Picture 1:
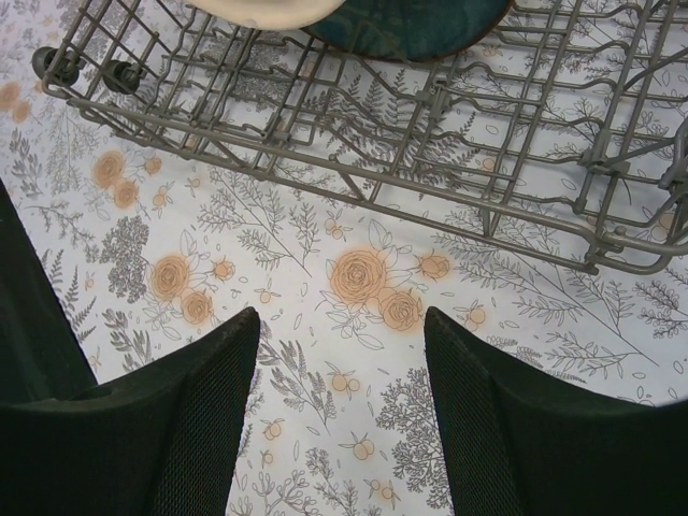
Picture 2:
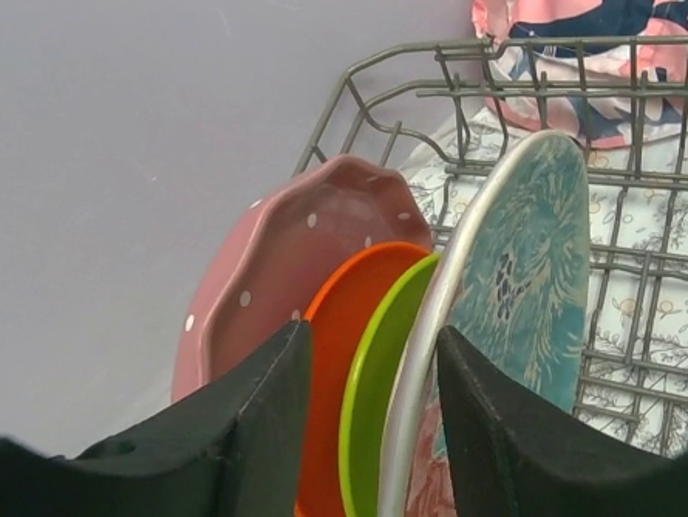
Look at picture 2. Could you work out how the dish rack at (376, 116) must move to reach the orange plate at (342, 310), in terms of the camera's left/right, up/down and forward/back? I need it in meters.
0.015 m to the left, 0.123 m down, 0.167 m back
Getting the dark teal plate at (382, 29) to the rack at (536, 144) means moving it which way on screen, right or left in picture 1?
Right
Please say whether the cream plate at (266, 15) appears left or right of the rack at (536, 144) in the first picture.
Left
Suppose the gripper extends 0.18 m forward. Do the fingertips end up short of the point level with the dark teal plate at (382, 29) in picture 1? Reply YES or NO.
YES
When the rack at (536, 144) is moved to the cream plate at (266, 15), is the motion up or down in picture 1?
Up
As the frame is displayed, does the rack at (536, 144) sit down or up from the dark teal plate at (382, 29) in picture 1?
Down
